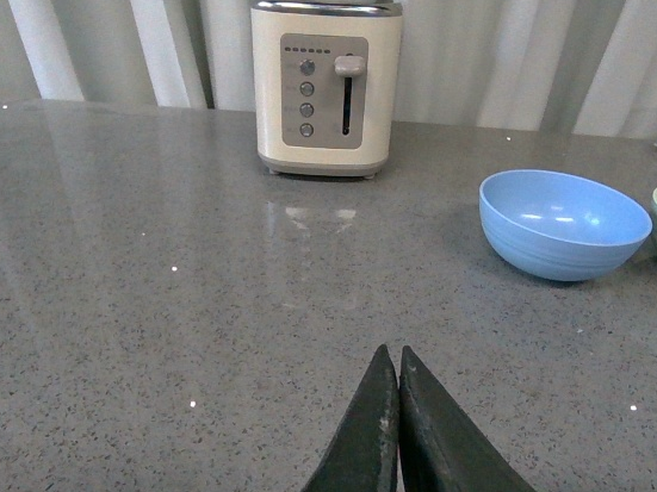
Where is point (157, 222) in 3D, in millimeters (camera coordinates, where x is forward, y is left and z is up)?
(451, 160, 22)

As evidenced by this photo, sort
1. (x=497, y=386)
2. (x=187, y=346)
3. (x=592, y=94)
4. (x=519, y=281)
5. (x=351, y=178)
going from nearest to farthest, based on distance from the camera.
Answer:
(x=497, y=386), (x=187, y=346), (x=519, y=281), (x=351, y=178), (x=592, y=94)

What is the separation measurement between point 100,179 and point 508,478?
21.94 inches

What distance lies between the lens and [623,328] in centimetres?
33.6

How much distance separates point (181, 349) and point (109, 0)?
0.65 meters

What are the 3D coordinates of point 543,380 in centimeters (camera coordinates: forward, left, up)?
(29.0, -13.5, -8.4)

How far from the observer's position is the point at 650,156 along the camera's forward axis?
2.168 feet

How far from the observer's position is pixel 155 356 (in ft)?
0.98

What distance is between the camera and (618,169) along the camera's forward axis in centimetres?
61.4

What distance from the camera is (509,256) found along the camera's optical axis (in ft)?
1.22

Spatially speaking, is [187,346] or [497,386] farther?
[187,346]

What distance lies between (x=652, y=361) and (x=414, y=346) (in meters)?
0.16

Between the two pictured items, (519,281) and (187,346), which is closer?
(187,346)

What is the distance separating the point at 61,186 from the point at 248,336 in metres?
0.33

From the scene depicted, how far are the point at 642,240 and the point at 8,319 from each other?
449mm

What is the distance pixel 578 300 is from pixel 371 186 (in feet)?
0.83

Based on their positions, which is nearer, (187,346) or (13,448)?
(13,448)

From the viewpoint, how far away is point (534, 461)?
0.24 m

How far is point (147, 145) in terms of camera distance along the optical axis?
630 millimetres

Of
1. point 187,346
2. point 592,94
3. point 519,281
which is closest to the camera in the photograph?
point 187,346

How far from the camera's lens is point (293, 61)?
1.531 feet

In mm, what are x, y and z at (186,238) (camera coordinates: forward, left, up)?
(426, 126, 6)

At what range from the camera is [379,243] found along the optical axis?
0.43 metres
